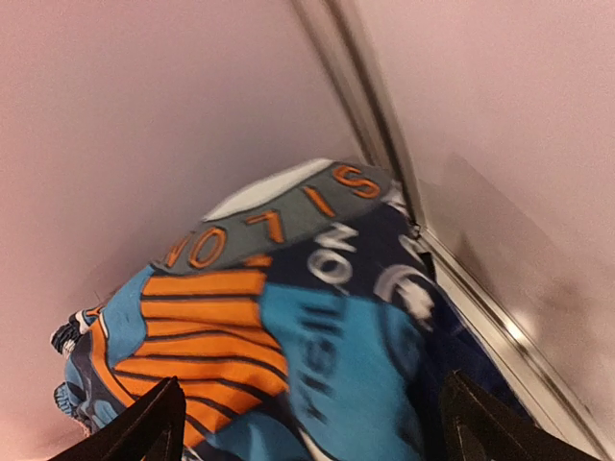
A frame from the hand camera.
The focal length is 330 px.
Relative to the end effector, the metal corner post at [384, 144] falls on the right.
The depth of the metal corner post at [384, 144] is 25.8cm.
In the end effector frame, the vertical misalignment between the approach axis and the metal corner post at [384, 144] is 4.2cm up.
